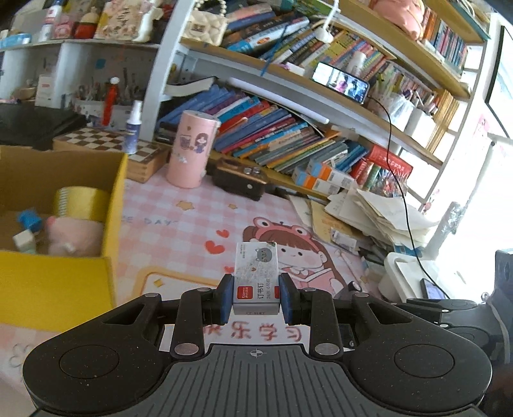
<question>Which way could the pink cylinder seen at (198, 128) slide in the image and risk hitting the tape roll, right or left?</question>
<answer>left</answer>
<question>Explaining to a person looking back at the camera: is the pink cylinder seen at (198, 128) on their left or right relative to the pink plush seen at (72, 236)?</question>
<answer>left</answer>
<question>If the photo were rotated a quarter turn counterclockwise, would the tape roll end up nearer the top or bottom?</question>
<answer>bottom</answer>
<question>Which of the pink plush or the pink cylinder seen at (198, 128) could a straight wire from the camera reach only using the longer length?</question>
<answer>the pink cylinder</answer>
